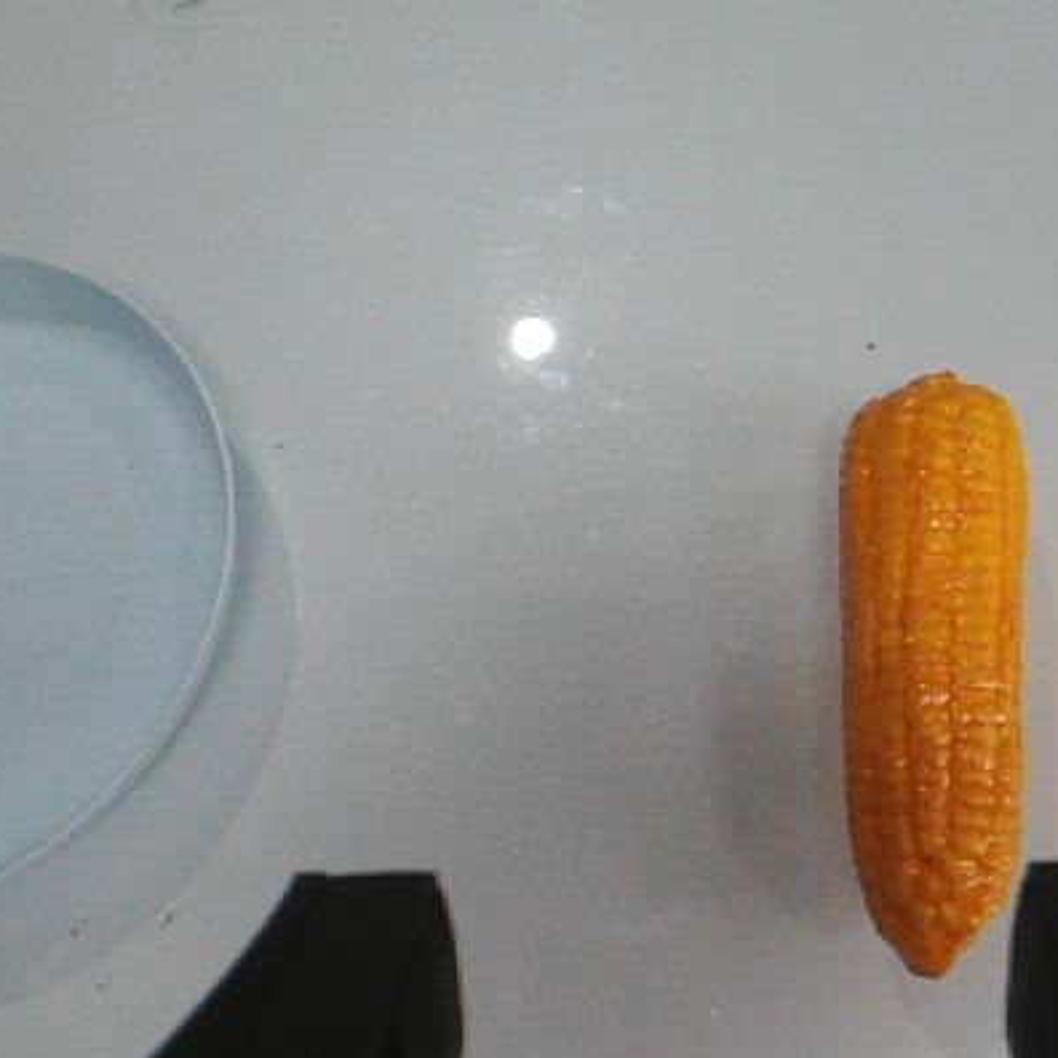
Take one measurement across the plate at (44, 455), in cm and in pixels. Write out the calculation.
Physical size ≈ 16.5 cm
Opposite edges: (45, 265), (45, 850)
Size in the image = 850 - 265 = 585 px
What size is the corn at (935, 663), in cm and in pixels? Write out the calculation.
Physical size ≈ 13.5 cm
Opposite edges: (935, 375), (935, 973)
Size in the image = 973 - 375 = 598 px
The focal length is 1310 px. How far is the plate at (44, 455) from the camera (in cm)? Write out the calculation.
Distance = focal length * physical size / size in the image = 1310 * 16.5 / 585 = 36.9 cm
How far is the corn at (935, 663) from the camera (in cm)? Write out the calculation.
Distance = focal length * physical size / size in the image = 1310 * 13.5 / 598 = 29.6 cm
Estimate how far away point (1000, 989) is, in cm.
30.2
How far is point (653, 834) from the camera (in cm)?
32.0
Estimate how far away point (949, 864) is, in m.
0.278
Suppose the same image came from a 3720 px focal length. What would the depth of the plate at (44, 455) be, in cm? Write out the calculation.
Distance = focal length * physical size / size in the image = 3720 * 16.5 / 585 = 104.9 cm
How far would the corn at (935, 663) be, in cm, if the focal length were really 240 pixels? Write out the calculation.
Distance = focal length * physical size / size in the image = 240 * 13.5 / 598 = 5.4 cm
